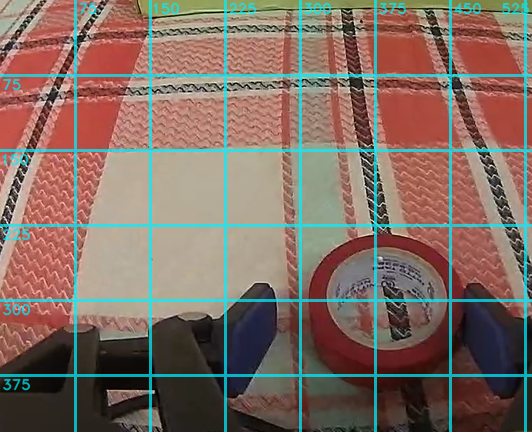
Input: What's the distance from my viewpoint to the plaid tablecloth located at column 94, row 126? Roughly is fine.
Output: 234 mm
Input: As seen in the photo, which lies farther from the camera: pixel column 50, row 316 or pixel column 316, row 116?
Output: pixel column 316, row 116
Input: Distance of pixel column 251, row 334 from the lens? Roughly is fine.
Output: 122 mm
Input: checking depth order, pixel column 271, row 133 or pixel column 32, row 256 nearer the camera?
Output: pixel column 32, row 256
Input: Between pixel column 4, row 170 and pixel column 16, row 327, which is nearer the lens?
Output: pixel column 16, row 327
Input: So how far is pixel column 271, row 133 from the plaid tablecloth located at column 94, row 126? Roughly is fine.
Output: 84 mm
